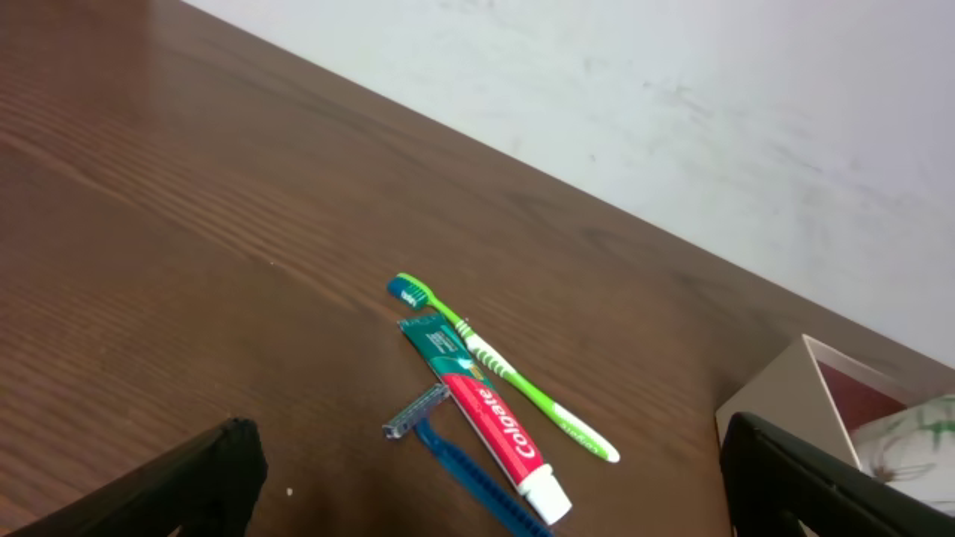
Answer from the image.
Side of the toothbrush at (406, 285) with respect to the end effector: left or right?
left

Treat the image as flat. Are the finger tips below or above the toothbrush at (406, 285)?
below

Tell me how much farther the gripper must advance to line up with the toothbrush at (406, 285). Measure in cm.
22.4

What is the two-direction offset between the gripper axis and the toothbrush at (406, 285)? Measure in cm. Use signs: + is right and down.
-5.1, 8.4

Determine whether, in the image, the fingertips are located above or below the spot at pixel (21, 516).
above

